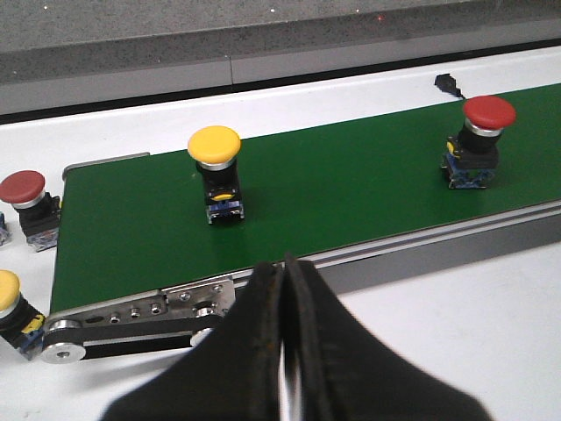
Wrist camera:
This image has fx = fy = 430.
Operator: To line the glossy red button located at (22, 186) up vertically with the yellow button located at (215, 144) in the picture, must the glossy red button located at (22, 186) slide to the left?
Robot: no
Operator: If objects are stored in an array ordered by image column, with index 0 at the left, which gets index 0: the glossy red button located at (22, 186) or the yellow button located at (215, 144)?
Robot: the glossy red button
